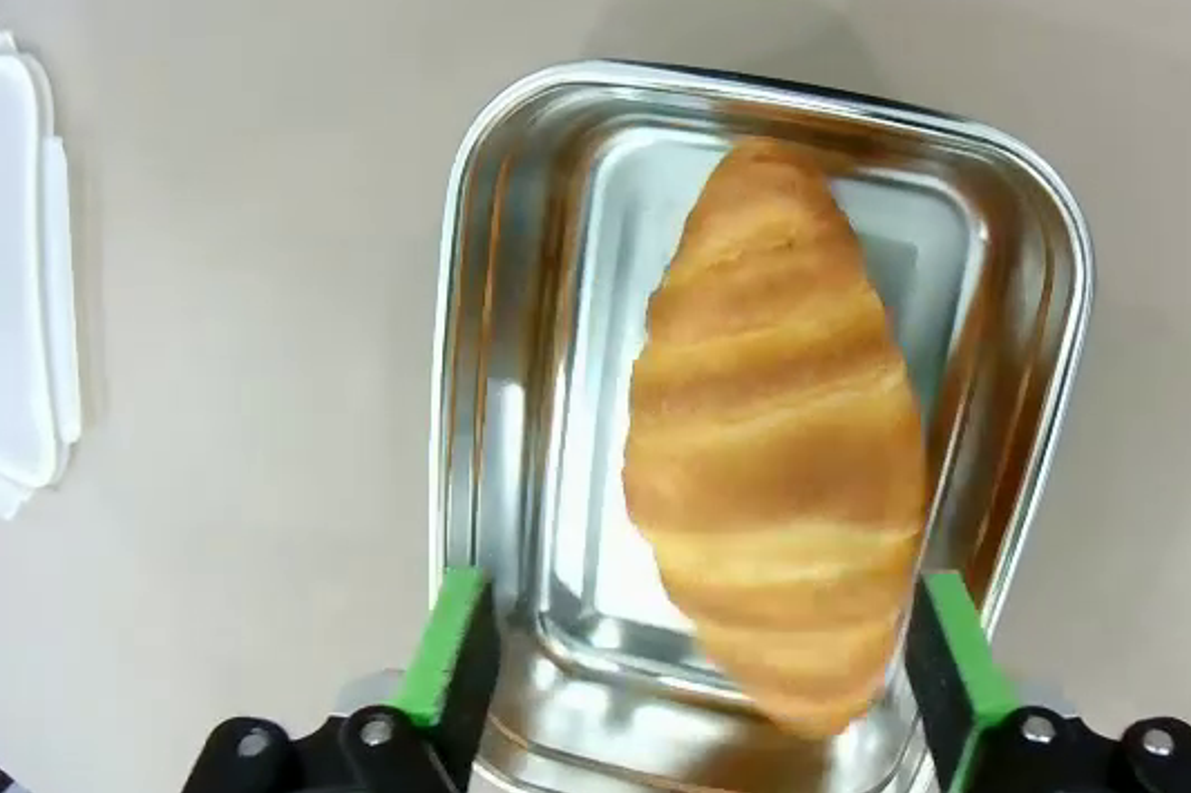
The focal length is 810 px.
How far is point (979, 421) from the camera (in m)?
0.19
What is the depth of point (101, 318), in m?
0.25
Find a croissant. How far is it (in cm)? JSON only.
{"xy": [778, 467], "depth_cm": 16.9}
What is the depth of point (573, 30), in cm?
19.6
